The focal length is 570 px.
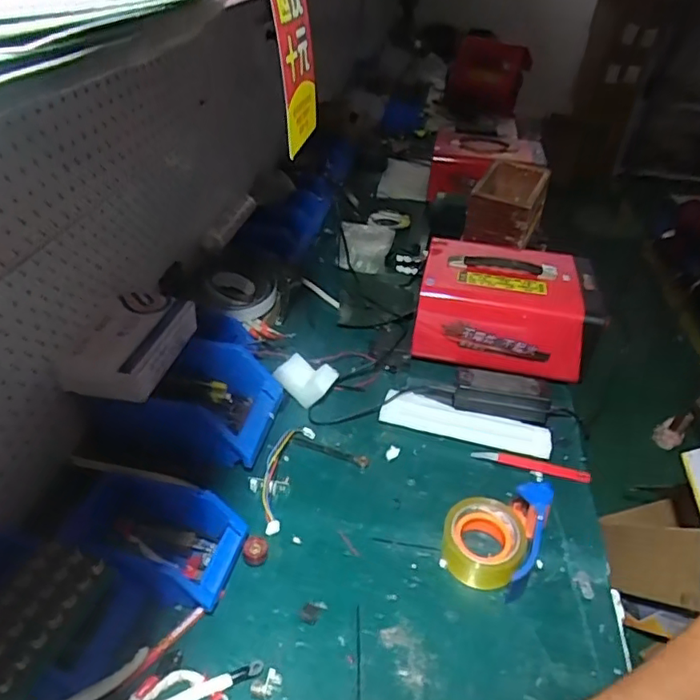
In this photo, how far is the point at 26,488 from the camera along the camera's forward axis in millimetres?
698

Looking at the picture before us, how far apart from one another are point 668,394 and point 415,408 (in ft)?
5.174

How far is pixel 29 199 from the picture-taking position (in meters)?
0.630

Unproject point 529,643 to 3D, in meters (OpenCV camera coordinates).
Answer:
(0.202, 0.329, 0.639)

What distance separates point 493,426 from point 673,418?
4.807 ft

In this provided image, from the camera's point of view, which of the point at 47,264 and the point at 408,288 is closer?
the point at 47,264

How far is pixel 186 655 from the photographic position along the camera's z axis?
1.972 ft

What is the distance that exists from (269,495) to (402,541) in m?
0.187

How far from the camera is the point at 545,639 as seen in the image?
64.2 centimetres

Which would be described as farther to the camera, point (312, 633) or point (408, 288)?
point (408, 288)

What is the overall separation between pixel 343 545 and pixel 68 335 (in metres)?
0.450

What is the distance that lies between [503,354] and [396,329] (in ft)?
0.712

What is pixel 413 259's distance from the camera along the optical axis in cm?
131.5

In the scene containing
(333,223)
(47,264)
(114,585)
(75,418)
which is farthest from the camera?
(333,223)

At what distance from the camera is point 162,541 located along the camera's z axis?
700 millimetres

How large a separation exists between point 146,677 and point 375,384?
54.8 centimetres

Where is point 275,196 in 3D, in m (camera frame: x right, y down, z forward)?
(-0.172, -0.356, 1.320)

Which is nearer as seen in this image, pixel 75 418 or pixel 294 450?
pixel 75 418

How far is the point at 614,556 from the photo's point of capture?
128.1 cm

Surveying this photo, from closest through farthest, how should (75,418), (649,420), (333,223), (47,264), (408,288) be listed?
(47,264) < (75,418) < (408,288) < (333,223) < (649,420)

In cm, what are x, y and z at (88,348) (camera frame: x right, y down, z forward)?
(-35.0, -0.2, 76.1)

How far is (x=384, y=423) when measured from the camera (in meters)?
0.899

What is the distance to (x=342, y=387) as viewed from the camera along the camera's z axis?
96.1 centimetres
